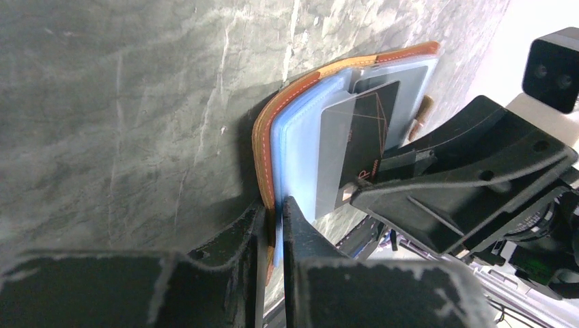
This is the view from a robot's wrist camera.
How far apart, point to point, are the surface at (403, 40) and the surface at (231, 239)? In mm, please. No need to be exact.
about 190 millimetres
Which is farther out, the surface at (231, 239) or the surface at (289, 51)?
the surface at (289, 51)
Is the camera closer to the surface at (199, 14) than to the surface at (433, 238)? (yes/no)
yes
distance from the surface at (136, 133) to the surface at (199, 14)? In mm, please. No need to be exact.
about 38 millimetres
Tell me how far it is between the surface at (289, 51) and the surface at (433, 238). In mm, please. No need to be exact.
about 160 millimetres
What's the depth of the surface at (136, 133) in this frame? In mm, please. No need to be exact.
about 84 millimetres
